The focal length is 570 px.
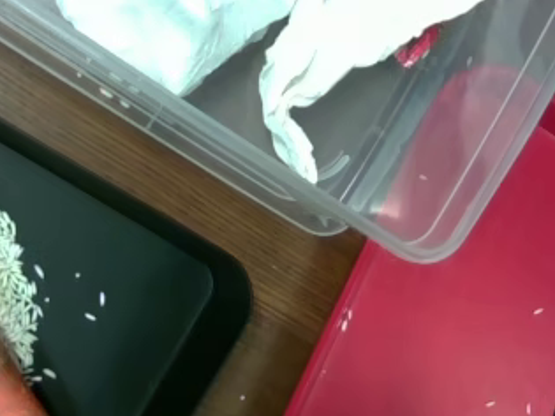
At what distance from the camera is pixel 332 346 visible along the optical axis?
31.7 cm

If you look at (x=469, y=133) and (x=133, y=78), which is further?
(x=469, y=133)

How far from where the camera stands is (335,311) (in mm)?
319

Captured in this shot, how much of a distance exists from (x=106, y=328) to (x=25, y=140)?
98 millimetres

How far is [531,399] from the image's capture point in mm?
361

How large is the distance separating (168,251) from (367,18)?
0.152 metres

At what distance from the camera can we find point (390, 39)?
288 millimetres

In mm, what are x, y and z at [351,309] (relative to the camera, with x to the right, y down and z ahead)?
(41, 57, 319)

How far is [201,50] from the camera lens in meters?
0.250

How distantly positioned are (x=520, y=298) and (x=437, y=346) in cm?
6.4

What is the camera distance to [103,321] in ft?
0.918

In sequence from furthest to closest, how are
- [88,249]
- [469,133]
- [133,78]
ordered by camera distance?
1. [88,249]
2. [469,133]
3. [133,78]

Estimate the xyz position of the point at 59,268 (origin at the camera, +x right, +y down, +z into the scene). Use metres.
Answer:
(-0.104, 0.029, 0.272)

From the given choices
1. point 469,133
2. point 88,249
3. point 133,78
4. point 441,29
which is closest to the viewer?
point 133,78

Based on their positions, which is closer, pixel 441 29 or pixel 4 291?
pixel 4 291

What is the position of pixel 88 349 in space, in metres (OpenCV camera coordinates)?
(-0.092, 0.070, 0.278)

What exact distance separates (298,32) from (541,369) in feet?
0.854

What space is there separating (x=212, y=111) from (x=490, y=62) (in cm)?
13.7

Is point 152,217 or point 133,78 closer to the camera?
point 133,78

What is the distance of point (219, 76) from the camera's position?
28.3cm

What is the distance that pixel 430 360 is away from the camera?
13.24 inches

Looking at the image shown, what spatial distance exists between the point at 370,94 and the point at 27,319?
209mm

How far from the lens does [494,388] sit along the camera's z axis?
352mm
